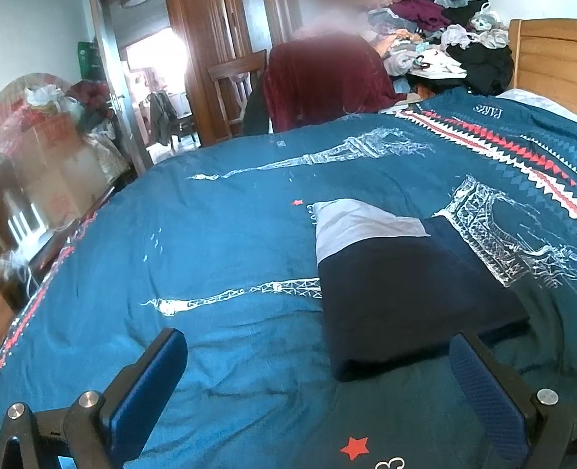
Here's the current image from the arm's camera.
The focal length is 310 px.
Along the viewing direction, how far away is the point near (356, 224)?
56.2 cm.
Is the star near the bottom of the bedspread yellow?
No, the star near the bottom is red.
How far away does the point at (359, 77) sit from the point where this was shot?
144.2 cm.
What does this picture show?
A gripper reaches over a bed with a dark blue patterned cover, on which lies a folded black and grey cloth, with a pile of clothes and a wooden chair in the background.
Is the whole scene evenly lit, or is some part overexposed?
The bright opening in the background at the upper left is overexposed.
